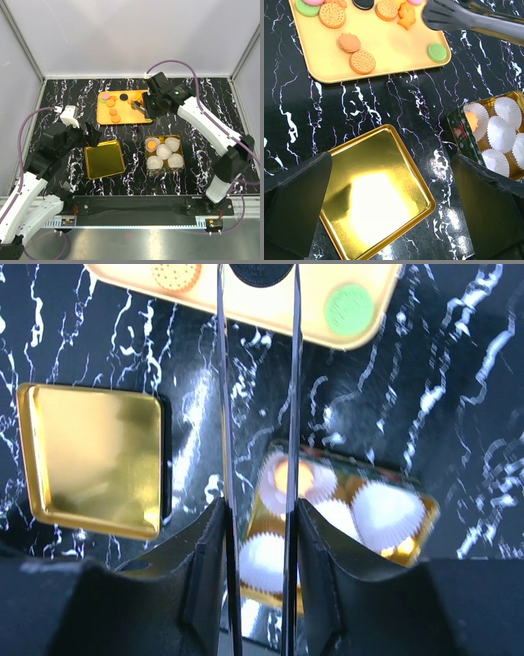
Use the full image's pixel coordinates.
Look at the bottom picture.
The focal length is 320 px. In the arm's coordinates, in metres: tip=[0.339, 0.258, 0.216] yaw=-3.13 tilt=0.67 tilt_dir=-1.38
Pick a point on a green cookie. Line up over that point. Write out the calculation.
Green cookie: pixel (348, 309)
Going straight down, the gripper lands at: (288, 447)
Offset right in the picture ≈ 0.054 m
Offset up in the picture ≈ 0.128 m
Picture right, in the arm's axes = (cos(yaw), sin(yaw)) = (cos(-3.13), sin(-3.13)) = (-1.000, -0.012)
Picture up, in the arm's axes = (-sin(yaw), cos(yaw)) = (0.012, -1.000)
Move = offset right × picture right + offset up × picture up = 0.054 × (-1.000, -0.012) + 0.128 × (0.012, -1.000) = (-0.052, -0.129) m
New position = tip + move = (0.339, 0.258) + (-0.052, -0.129) = (0.287, 0.129) m
Distance to move = √((-0.052)² + (-0.129)²) = 0.139 m
Lined up before the move (within 0.02 m)? 0.139 ≥ 0.02, so no
